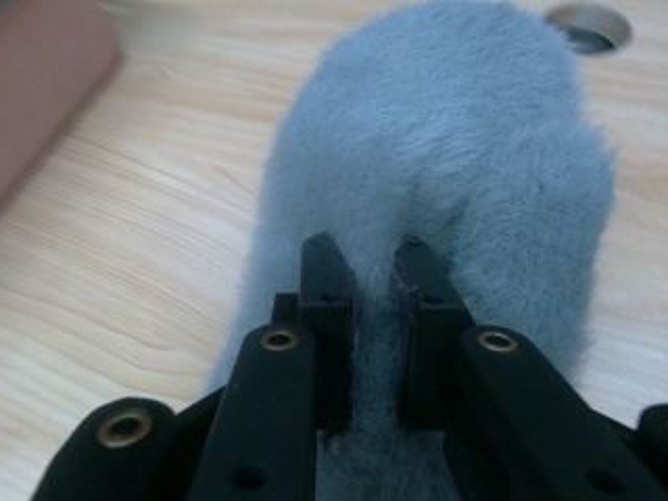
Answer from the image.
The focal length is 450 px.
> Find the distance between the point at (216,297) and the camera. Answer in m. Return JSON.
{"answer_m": 0.206}
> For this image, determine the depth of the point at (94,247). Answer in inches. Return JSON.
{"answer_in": 8.8}
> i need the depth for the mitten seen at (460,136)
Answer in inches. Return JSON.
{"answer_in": 3.7}
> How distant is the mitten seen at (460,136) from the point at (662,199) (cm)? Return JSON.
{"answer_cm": 17.1}
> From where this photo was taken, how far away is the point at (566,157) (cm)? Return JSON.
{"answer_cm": 10.0}
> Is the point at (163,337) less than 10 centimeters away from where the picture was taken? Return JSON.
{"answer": false}
